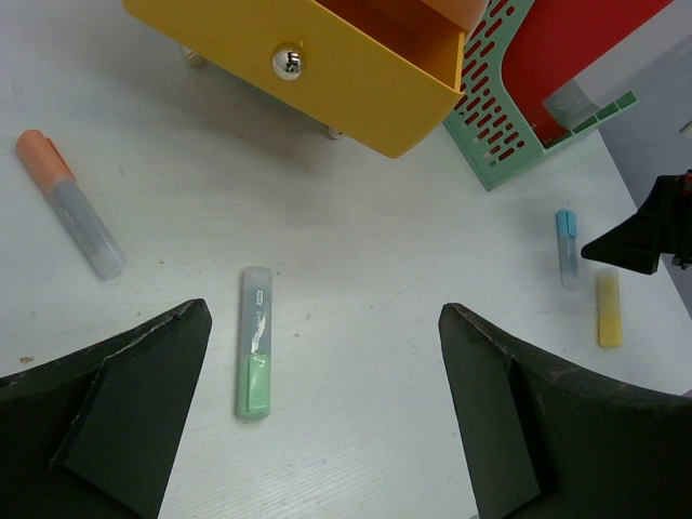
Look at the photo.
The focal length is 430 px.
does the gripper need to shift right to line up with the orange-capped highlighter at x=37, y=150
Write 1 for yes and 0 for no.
0

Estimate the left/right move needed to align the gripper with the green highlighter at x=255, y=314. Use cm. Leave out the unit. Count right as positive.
-6.0

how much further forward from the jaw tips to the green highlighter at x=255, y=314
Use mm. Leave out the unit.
99

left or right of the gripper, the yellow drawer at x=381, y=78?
right

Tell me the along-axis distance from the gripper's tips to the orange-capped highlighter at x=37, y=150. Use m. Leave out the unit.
0.164

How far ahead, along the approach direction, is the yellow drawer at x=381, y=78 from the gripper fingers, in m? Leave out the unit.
0.188

